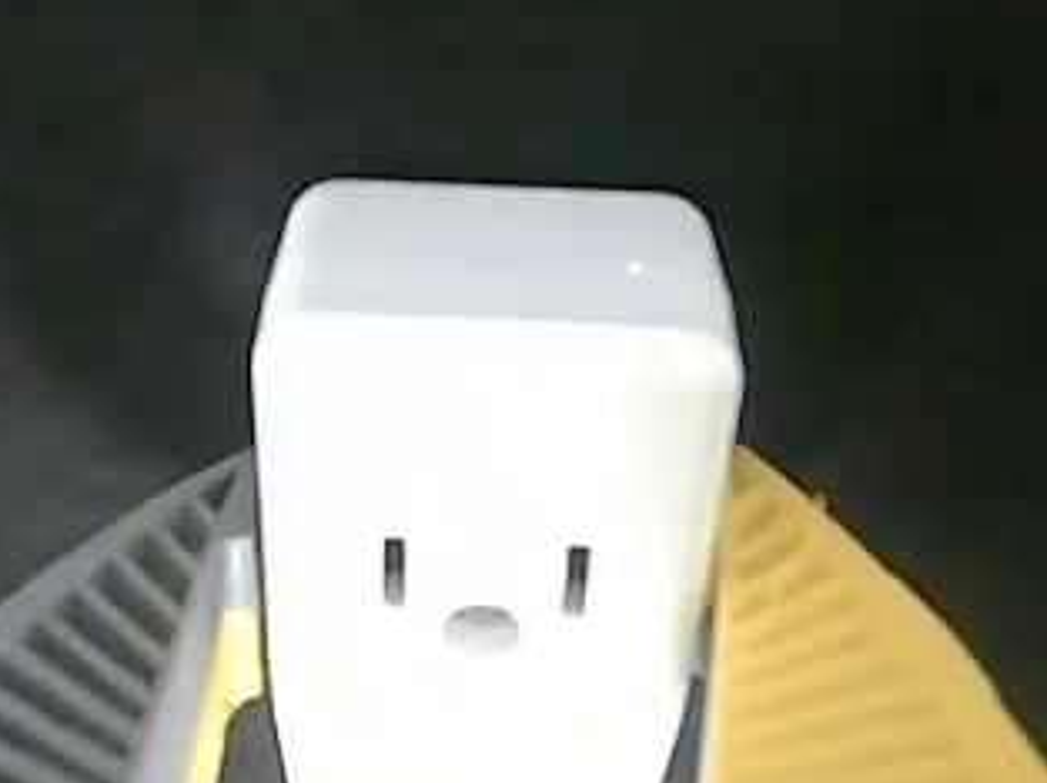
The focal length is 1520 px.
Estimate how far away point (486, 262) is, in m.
0.098
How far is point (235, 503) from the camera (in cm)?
11.4
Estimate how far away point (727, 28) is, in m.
0.105
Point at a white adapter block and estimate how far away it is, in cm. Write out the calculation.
Pixel: (496, 369)
Endpoints: (261, 523), (709, 542)
Apparent size = sqrt((709 - 261)^2 + (542 - 523)^2) = 448 px
Real size ≈ 3.0 cm
Distance from the camera = focal length * real size / apparent size = 1520 * 3.0 / 448 = 10.2 cm
